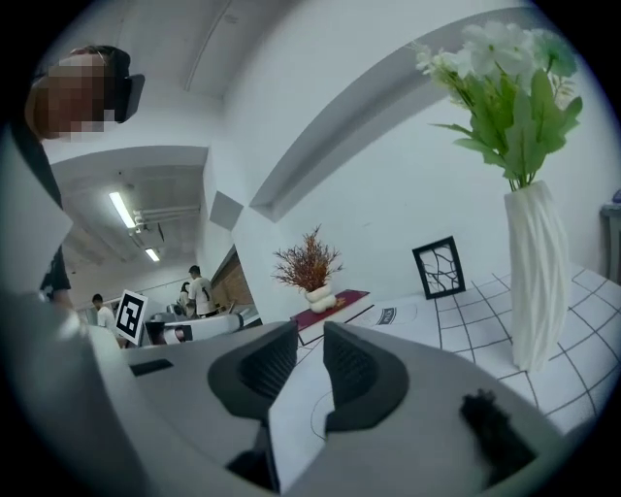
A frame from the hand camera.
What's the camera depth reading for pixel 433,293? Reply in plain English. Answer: Somewhere near 32.5 cm.
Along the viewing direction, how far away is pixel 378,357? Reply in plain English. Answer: 5.5 cm.
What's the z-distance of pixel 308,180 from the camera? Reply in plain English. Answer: Approximately 73.8 cm.
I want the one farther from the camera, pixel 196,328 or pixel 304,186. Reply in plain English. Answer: Pixel 304,186 is the farther one.
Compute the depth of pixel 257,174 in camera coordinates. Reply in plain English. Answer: It's about 77.8 cm away.
